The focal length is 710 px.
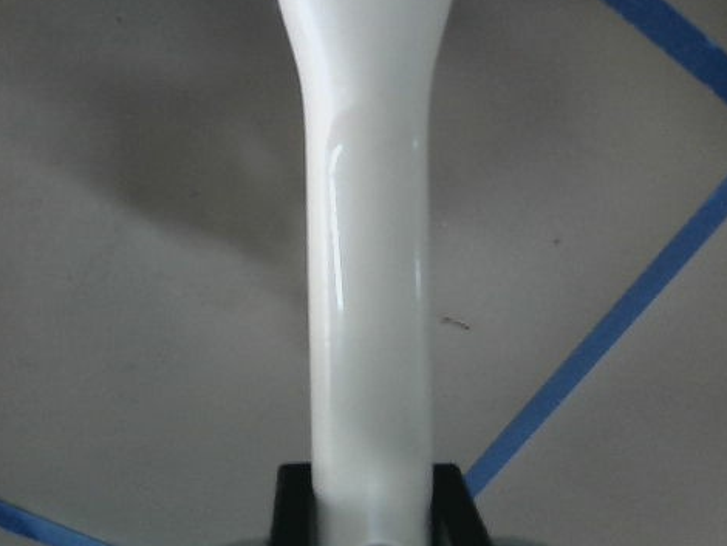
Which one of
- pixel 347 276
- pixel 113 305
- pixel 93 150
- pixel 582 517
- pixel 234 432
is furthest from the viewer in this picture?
pixel 582 517

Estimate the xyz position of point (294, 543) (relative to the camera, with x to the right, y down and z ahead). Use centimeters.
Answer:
(-1.2, 4.7, 12.5)

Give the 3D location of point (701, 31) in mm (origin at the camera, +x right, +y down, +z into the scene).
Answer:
(92, -66, 198)

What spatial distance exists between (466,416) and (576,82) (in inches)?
4.42

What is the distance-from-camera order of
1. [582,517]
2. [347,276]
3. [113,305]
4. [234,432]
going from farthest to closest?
[582,517], [234,432], [113,305], [347,276]

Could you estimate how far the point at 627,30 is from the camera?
194 mm

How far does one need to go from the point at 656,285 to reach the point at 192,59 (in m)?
0.156

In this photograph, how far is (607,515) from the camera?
0.885ft

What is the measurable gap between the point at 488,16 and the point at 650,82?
51 mm

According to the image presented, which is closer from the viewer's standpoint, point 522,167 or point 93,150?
point 93,150

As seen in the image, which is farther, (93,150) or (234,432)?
(234,432)

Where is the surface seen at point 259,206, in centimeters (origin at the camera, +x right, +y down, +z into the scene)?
(-3.0, -1.9, 20.0)

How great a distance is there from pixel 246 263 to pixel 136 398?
0.058 m

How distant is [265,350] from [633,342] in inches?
4.69

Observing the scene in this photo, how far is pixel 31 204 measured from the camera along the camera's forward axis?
190 millimetres

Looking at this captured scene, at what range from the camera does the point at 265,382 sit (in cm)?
22.6

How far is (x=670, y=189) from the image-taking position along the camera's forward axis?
8.53 inches

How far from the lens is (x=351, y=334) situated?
0.138 meters

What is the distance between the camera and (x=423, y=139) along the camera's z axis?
5.50 inches

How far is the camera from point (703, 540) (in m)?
0.281

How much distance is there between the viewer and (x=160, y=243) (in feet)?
0.657

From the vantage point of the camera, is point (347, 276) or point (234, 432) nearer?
point (347, 276)

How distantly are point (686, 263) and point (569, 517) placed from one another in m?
0.103
